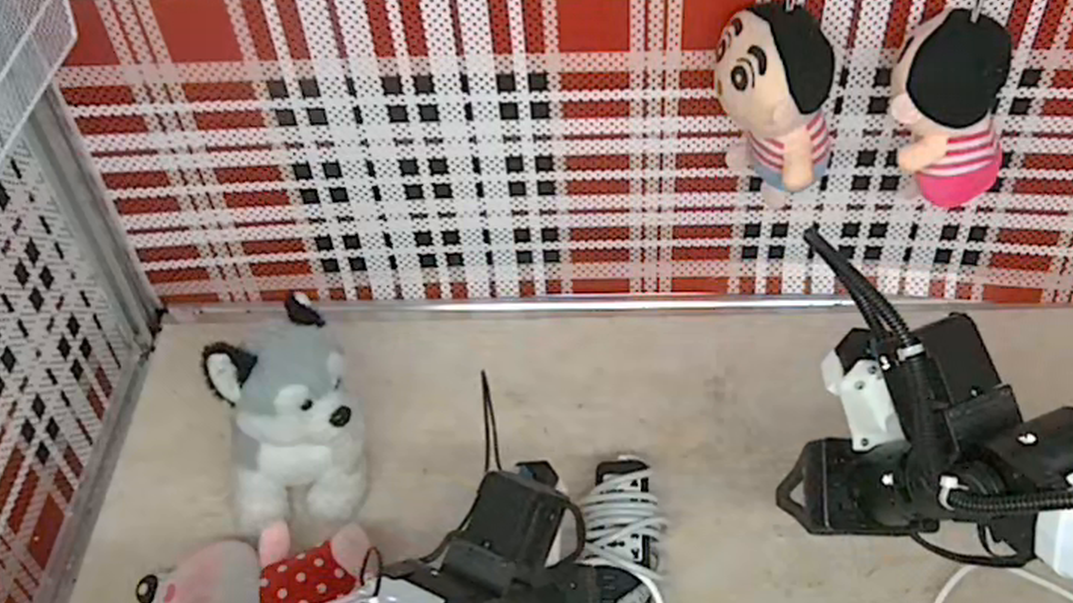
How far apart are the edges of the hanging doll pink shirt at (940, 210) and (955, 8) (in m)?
0.177
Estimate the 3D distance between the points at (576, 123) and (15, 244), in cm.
54.5
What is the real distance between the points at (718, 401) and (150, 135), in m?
0.630
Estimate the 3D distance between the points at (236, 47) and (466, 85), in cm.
21.3
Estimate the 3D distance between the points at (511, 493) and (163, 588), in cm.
38.1
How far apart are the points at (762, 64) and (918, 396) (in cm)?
39.4
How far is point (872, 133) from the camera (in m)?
1.125
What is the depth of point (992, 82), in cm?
98.0
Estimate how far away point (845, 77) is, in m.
1.072
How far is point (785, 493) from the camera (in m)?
0.850
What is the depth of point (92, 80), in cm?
104.8
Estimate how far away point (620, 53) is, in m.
1.044
